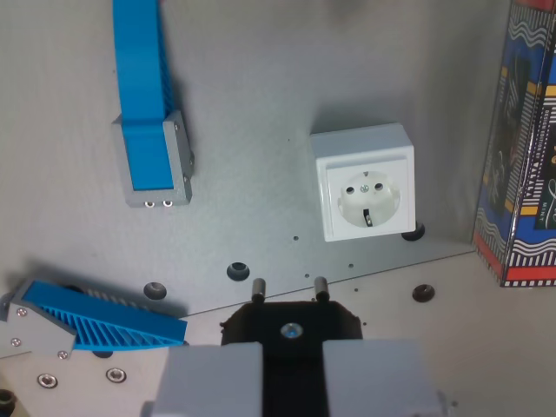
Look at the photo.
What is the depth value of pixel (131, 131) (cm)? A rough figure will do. 32 centimetres
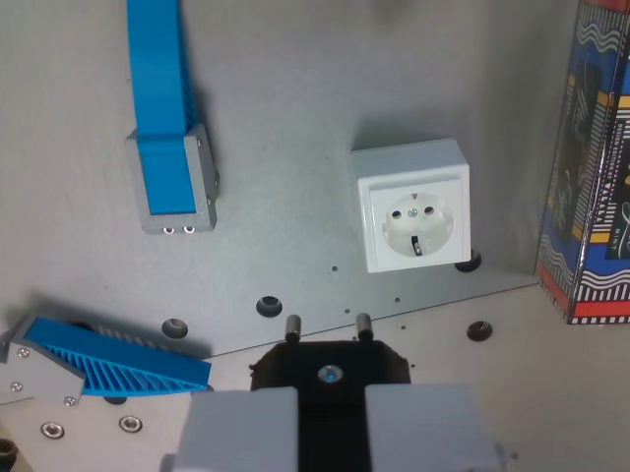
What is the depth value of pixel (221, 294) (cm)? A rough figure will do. 41 centimetres
